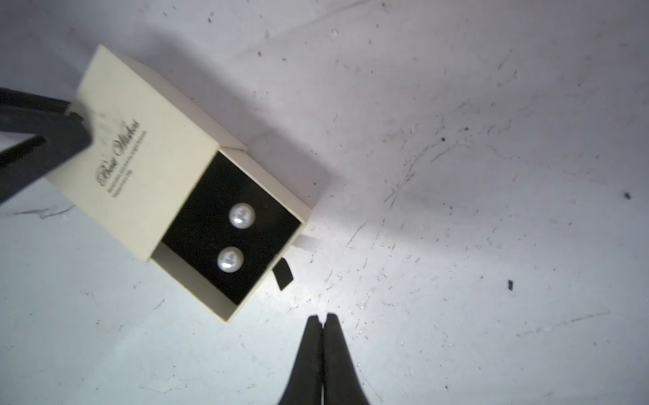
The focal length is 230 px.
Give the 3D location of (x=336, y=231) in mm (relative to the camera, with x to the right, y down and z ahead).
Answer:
(10, 20, 152)

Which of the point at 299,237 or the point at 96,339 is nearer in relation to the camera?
the point at 299,237

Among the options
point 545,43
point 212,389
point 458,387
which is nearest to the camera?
point 545,43

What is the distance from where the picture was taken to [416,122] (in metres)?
0.14

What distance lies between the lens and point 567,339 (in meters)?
0.14

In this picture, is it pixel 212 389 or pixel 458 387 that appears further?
pixel 212 389

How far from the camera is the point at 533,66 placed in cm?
12.8

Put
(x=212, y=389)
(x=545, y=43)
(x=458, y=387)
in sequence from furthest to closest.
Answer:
(x=212, y=389) > (x=458, y=387) > (x=545, y=43)

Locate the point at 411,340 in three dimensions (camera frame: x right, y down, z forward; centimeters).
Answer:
(6.2, 9.0, 15.5)

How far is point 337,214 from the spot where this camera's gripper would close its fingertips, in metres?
0.07

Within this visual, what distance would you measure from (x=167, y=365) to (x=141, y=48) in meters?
0.22

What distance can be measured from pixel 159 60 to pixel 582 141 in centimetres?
26.4

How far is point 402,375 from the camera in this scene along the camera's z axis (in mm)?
159

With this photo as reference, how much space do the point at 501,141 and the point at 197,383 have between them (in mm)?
266

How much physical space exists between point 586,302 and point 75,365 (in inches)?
14.85

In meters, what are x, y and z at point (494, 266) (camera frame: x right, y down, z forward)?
(0.110, 0.039, 0.144)

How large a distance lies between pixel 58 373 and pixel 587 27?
0.43 metres

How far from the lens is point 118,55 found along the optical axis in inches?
4.71

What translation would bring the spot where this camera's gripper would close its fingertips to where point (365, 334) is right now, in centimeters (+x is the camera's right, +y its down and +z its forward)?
(3.0, 3.7, 6.3)

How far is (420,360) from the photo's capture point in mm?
156

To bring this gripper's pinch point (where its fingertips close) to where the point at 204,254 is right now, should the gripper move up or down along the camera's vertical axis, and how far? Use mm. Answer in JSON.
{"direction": "up", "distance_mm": 19}

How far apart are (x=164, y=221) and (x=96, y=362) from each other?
0.16 meters

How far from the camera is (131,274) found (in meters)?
0.17

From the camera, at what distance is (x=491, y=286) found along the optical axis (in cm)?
14.5

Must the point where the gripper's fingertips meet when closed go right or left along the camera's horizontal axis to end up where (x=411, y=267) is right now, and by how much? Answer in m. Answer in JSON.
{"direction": "right", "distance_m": 0.059}

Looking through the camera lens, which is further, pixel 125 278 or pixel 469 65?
pixel 125 278

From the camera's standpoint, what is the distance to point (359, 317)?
6.19 inches
